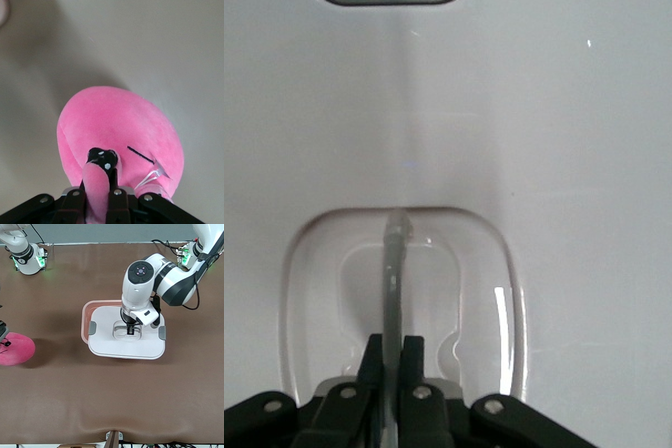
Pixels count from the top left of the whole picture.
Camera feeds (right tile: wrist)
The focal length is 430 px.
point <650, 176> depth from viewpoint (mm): 160
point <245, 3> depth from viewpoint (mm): 141
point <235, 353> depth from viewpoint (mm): 167
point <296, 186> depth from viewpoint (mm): 156
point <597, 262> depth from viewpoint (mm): 164
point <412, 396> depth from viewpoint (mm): 118
